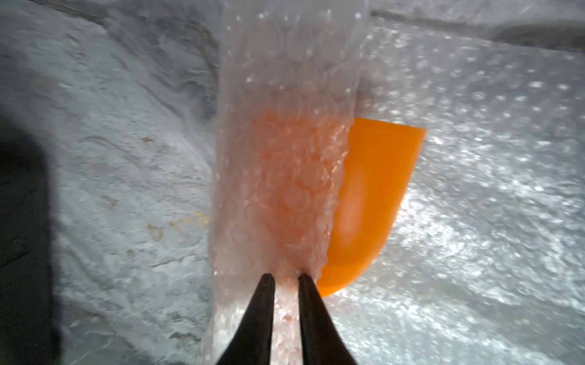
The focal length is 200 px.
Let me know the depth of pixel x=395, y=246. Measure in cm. about 17.6 cm
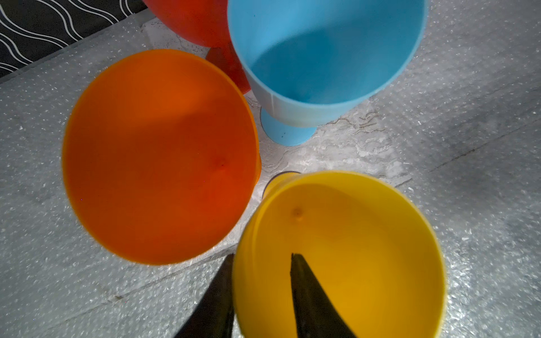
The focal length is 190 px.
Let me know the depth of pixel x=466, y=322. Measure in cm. about 22.4 cm
